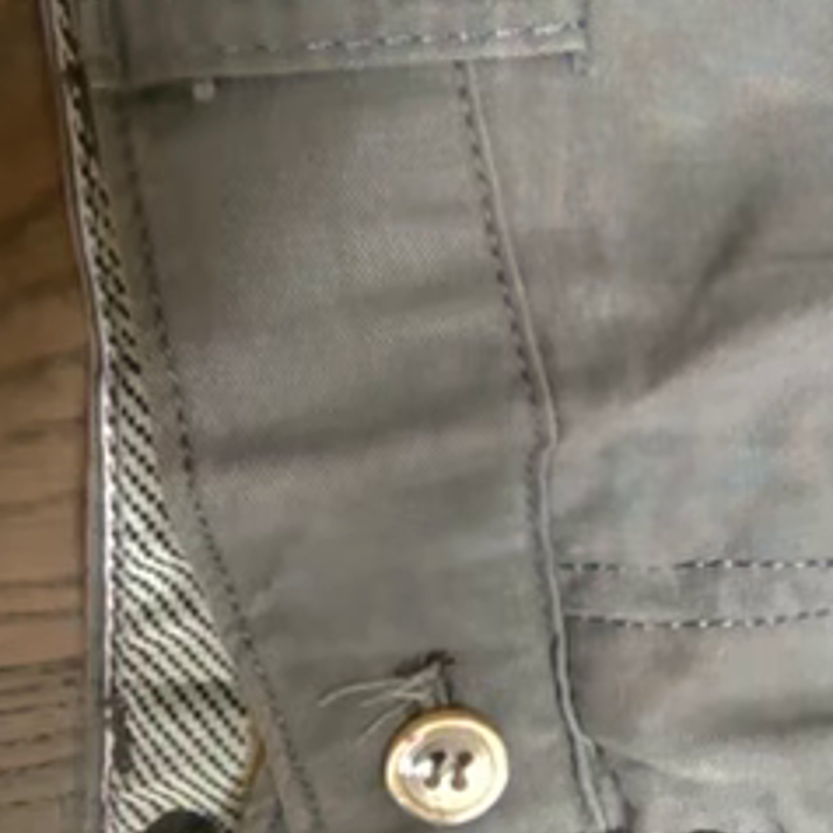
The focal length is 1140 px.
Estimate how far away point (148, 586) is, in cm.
13.7
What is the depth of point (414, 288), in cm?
13.0
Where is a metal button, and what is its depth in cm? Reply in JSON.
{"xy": [442, 754], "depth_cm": 15.0}
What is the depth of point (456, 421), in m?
0.135
